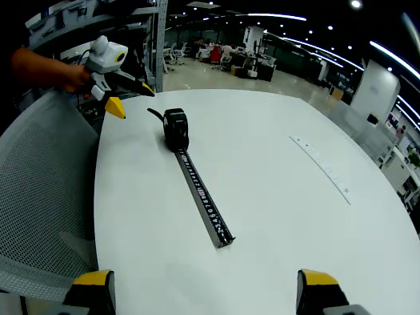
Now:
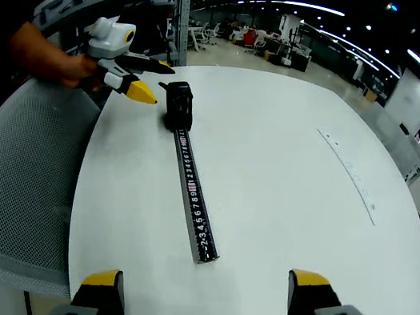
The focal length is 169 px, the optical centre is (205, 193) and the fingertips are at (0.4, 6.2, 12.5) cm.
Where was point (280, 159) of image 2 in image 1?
[263, 166]
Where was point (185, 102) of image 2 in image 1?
[183, 126]
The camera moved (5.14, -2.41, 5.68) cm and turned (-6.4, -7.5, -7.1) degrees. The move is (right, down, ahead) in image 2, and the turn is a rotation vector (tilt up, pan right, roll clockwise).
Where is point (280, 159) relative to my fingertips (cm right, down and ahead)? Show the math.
Same point in image 1: (263, 166)
Lens distortion: too large to triangulate
Depth by eye ≈ 29.4 cm
Right of the camera ≈ 14.1 cm
Down from the camera ≈ -6.3 cm
From the fingertips = (right, down, depth) - fingertips = (14.1, -6.3, 29.4) - (0.4, 6.2, 12.5) = (13.7, -12.5, 16.9) cm
Between the fingers? no
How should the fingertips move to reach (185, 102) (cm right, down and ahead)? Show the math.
Same point in image 1: (183, 126)
Lens distortion: significant, but it mostly cancels in the depth
Corrected for the turn = (183, 126) rotated by (6.4, 7.5, 7.1) degrees = (215, 103)
Disparity in x = 215 - 185 = 30 px
Pixels from centre = 215 - 205 = 10 px
Depth = (focal length * move right - pixels from centre * move ahead) / disparity = (169 * 5.14 - 10 * 5.68) / 30 = (868.66 - 56.8) / 30 = 811.86 / 30 = 27.1 cm
Right of the camera ≈ -3.7 cm
Down from the camera ≈ -16.4 cm
From the fingertips = (right, down, depth) - fingertips = (-3.7, -16.4, 27.1) - (0.4, 6.2, 12.5) = (-4.1, -22.6, 14.6) cm
Between the fingers? no
